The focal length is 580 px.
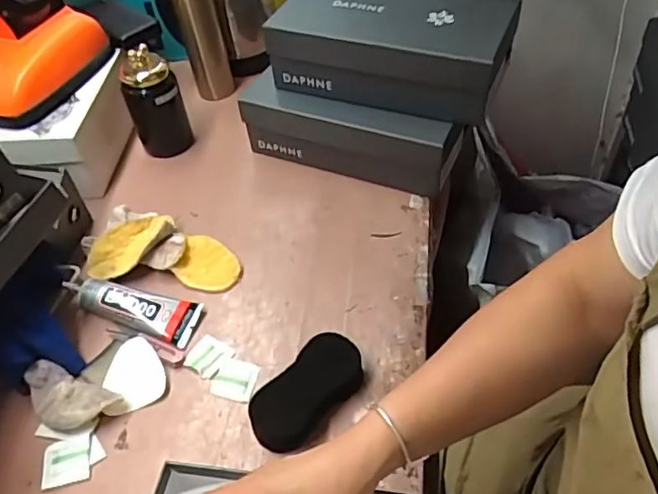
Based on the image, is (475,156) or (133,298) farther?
(475,156)

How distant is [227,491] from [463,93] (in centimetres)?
50.3

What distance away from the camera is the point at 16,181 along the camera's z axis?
58.0cm

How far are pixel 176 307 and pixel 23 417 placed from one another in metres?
0.190

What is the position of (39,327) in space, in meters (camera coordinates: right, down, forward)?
(-0.313, 0.087, 0.635)

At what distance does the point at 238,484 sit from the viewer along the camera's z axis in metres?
0.413

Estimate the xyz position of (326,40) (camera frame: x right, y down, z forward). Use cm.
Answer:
(-0.4, -25.8, 71.6)

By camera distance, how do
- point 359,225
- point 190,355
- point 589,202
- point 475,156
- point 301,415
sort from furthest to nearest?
1. point 475,156
2. point 589,202
3. point 359,225
4. point 190,355
5. point 301,415

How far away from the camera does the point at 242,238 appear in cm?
75.7

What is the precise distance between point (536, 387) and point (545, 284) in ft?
0.251

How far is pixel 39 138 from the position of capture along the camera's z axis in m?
0.748

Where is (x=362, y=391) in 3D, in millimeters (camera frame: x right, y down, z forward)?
(35, 149, 601)

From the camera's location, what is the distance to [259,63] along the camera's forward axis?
1.006m

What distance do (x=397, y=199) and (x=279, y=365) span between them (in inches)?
11.14

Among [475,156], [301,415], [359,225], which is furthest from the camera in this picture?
[475,156]

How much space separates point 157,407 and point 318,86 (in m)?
0.451

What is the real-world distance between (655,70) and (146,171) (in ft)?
2.617

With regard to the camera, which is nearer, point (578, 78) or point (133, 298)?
point (133, 298)

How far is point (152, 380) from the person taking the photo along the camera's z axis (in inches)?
24.68

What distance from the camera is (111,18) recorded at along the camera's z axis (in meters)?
0.957

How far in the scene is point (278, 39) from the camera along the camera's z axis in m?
0.742

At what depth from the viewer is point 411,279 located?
69.4 centimetres

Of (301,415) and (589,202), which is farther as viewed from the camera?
(589,202)
